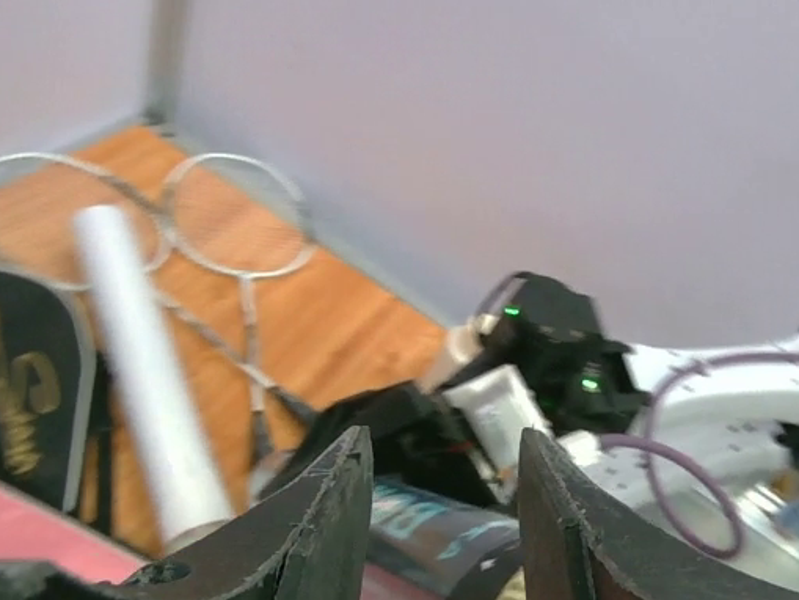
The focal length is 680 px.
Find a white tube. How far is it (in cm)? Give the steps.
Position in the image: (186, 486)
Edges: (120, 383), (179, 363)
Size in the image = sqrt((179 - 120)**2 + (383 - 363)**2) = 62 px
True size ~ 5.9 cm
Distance = focal length * true size / size in the image = 680 * 5.9 / 62 = 64.7 cm
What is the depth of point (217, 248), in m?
0.885
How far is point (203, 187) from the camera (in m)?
0.947
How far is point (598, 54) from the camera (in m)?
0.731
